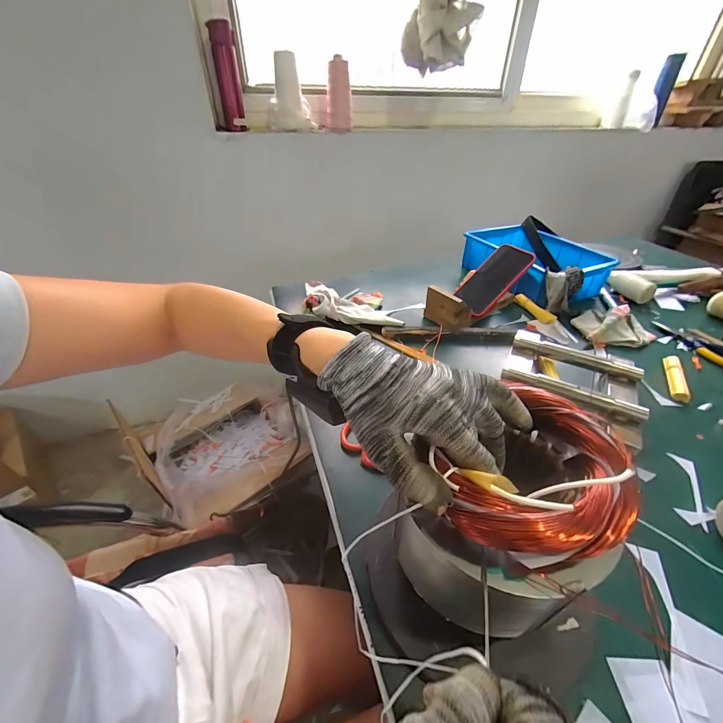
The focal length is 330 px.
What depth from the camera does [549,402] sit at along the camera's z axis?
0.247 metres

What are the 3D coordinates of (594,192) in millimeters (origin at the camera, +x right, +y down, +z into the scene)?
(1026, -743, 1468)

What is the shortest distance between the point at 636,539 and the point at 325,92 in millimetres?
1138

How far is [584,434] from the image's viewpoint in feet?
0.750

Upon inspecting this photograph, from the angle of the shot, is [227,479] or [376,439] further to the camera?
[227,479]

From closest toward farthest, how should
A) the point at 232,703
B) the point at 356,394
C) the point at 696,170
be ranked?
the point at 356,394 < the point at 232,703 < the point at 696,170

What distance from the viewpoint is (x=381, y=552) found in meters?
0.318

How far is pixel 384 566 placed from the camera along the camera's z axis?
1.019 feet

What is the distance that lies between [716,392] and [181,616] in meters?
0.808

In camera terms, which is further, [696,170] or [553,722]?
[696,170]

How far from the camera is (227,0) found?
74.5 centimetres

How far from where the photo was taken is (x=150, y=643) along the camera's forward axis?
0.319m

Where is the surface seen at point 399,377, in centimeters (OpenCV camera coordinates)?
(2.5, 1.1, 21.9)

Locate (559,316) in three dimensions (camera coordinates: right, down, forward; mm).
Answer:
(400, -90, 674)

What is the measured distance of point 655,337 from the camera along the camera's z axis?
610 millimetres

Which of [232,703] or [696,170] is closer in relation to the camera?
[232,703]

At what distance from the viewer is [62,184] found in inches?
59.18

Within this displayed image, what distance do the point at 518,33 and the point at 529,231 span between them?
0.765 metres

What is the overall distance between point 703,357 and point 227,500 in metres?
0.968

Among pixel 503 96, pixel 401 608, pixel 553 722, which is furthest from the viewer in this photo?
pixel 503 96

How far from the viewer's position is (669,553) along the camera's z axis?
1.064ft

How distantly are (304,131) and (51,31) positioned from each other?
956 millimetres

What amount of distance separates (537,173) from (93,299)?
1.608m
